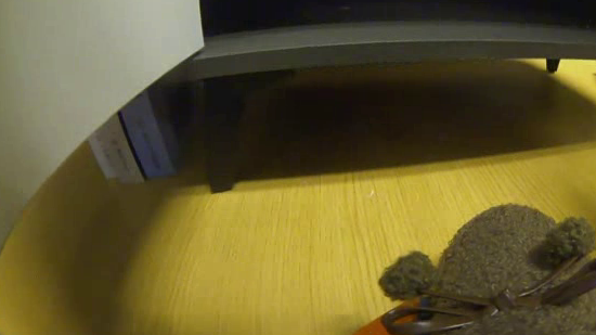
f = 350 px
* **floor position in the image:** (266, 230)
